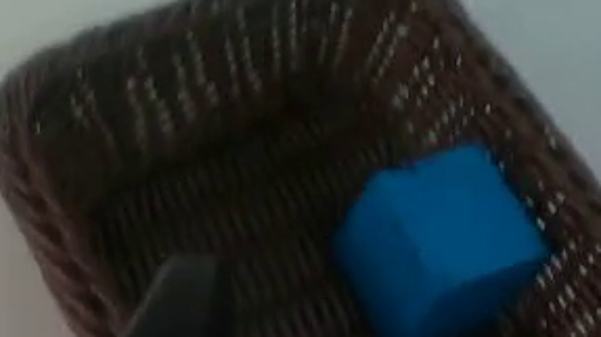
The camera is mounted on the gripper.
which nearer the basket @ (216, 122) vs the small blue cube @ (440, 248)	the small blue cube
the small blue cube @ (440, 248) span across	2.8 in
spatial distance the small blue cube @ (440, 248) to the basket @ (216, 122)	4.6 in
